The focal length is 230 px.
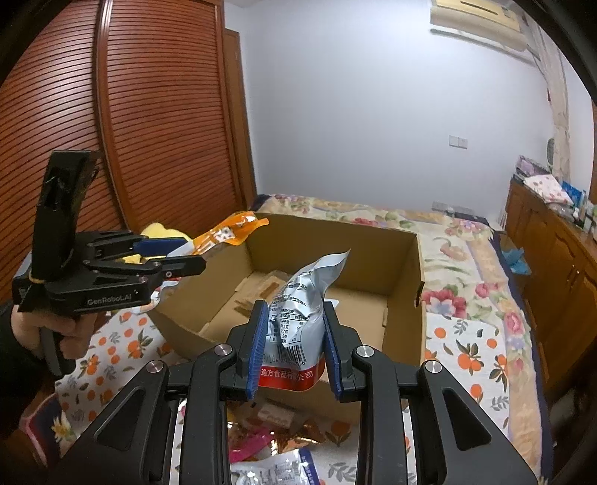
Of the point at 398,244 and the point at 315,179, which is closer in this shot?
the point at 398,244

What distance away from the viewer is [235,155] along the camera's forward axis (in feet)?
3.966

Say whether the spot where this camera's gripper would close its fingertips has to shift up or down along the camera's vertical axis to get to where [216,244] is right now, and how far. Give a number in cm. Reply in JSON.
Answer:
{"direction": "up", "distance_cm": 3.9}

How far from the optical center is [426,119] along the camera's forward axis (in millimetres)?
1414

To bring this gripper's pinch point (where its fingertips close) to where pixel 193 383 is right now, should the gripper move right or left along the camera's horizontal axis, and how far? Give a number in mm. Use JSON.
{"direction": "left", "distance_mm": 33}

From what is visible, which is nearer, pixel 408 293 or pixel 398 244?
pixel 408 293

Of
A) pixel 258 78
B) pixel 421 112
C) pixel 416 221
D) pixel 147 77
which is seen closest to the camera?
pixel 147 77

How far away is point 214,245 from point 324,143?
6.460 feet

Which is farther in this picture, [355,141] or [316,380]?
[355,141]

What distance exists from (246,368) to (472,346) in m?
0.353

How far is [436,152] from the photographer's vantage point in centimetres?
152.4

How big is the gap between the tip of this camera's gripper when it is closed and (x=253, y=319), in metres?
0.034

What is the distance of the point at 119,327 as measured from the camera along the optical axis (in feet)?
1.064

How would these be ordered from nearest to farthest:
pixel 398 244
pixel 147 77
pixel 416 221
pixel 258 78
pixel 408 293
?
pixel 408 293 < pixel 398 244 < pixel 147 77 < pixel 416 221 < pixel 258 78

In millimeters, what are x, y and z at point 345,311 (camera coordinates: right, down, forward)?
(84, 102, 347)

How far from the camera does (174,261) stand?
175 millimetres

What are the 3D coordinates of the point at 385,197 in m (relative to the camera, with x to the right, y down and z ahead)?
(0.851, -0.449, 1.946)

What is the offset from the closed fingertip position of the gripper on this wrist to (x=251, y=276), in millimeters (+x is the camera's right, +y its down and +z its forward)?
(-81, 20, 309)

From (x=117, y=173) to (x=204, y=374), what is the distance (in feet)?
2.891

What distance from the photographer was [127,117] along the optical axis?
1.924 feet

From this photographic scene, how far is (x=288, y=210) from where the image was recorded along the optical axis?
1.280 m

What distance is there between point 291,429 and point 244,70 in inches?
100.48

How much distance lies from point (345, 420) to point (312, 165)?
2.119 metres

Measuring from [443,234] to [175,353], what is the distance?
1.242m

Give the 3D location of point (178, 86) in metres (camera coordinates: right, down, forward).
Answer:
(-0.510, -0.722, 0.750)

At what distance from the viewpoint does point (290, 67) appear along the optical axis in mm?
1606

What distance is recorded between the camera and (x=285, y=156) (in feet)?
6.985
